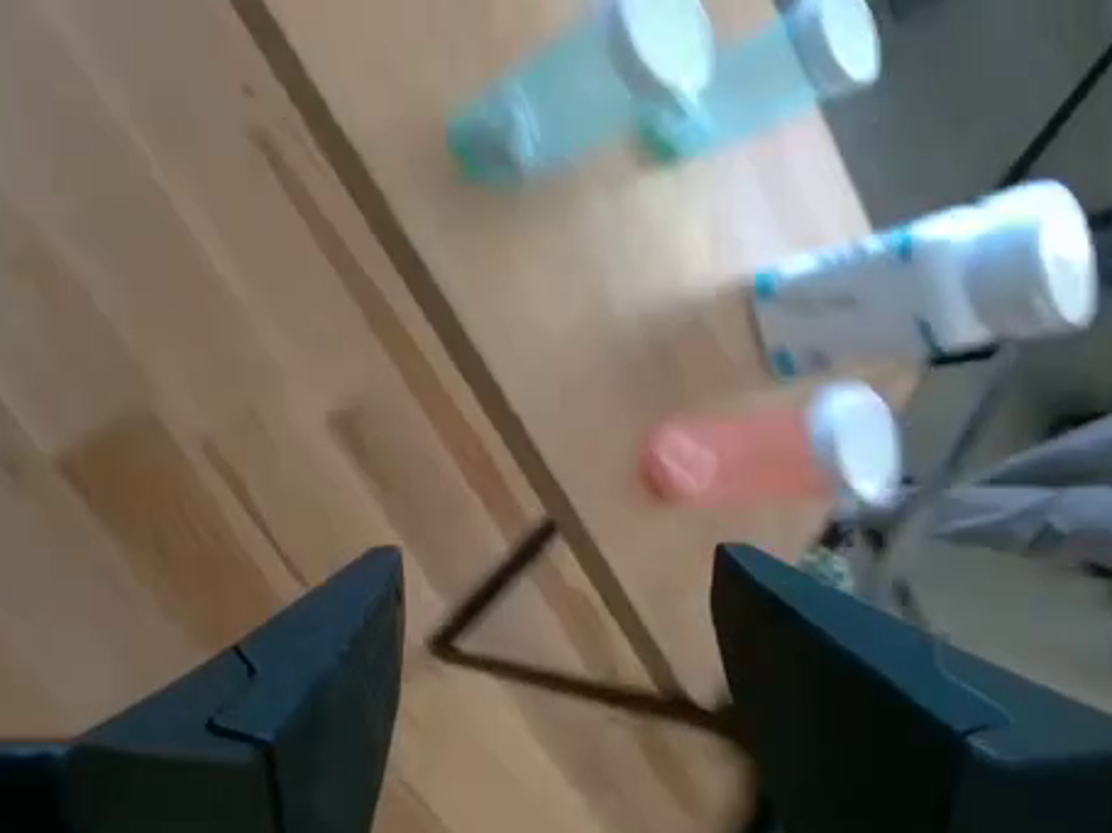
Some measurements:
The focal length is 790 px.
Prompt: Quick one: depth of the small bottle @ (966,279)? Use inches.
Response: Estimated at 8.2 inches.

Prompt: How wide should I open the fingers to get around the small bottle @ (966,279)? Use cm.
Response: Close to 3.8 centimetres.

